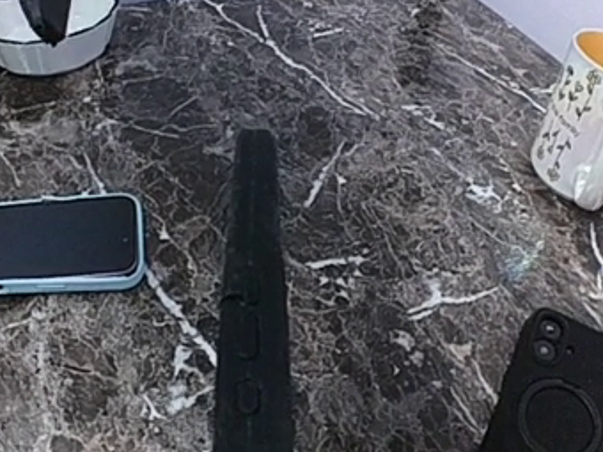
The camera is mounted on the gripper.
camera to the point at 401,234 distance pls
A: 3 in B: 17 in C: 9 in D: 5 in
B
quick q: the point at 577,355 farther from cam than the point at 75,181?
A: No B: Yes
A
Report the depth value at the point at 392,449.
A: 116 in B: 54 in C: 12 in D: 26 in
C
Can you measure the point at 75,181 to the point at 399,429?
A: 6 in B: 19 in C: 11 in
C
Now find how far the point at 577,355 is from the point at 399,279.
A: 11 in B: 5 in C: 23 in
B
Going by depth from the camera, is the point at 399,429 the nearer one relative to the point at 399,279?
A: Yes B: No
A
Please compute the straight-line distance between the point at 222,179 and the point at 401,234.
A: 10 in B: 5 in
B
